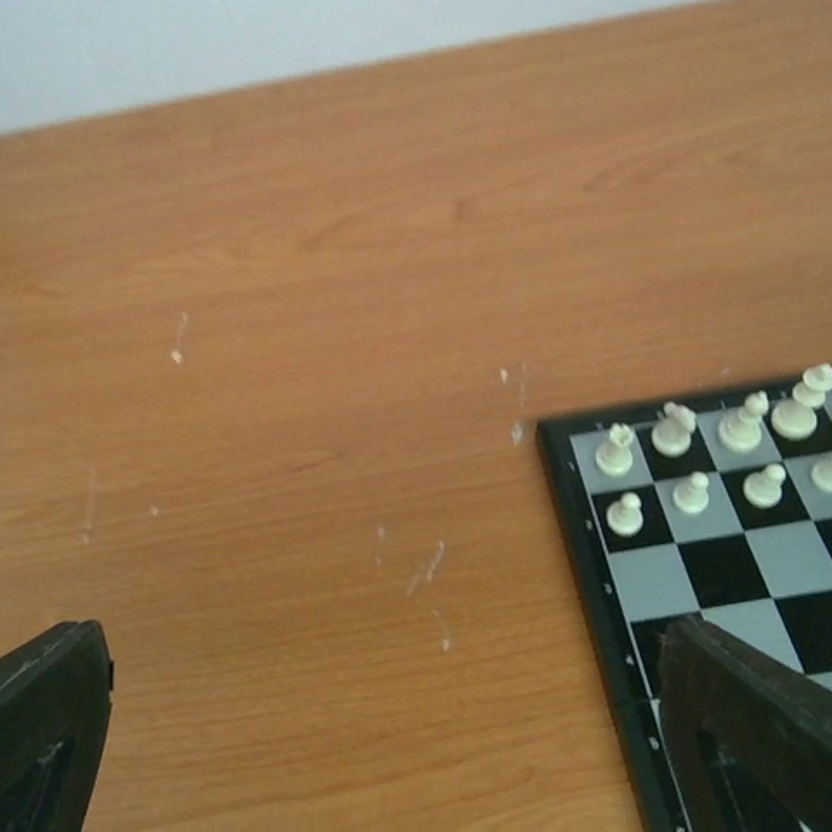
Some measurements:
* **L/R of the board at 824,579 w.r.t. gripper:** right
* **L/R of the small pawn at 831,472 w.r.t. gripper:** right
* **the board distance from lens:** 11.6 inches
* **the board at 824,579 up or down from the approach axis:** down
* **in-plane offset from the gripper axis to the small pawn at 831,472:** right 8.1 inches; down 3.2 inches
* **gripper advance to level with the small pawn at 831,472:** 7.9 inches
